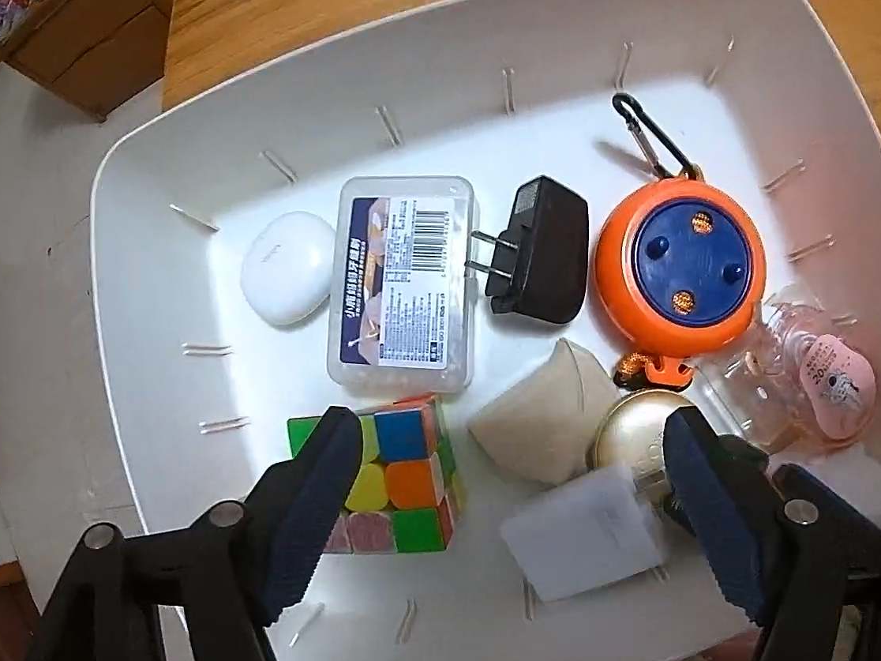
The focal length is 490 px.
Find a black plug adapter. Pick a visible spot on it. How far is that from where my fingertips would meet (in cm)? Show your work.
Where the fingertips would meet: at (507, 414), depth ≈ 13.1 cm
Black plug adapter: at (539, 263), depth ≈ 18.9 cm
Forward = object depth − fingertip depth = 18.9 − 13.1 = 5.8 cm
Right of the fingertips ≈ 1.2 cm
Down from the fingertips ≈ -4.4 cm
Distance = √(forward² + right² + down²) = √(5.8² + 1.2² + (-4.4)²) = 7.4 cm
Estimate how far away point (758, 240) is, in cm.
18.8
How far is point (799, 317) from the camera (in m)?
0.17
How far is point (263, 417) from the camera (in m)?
0.21
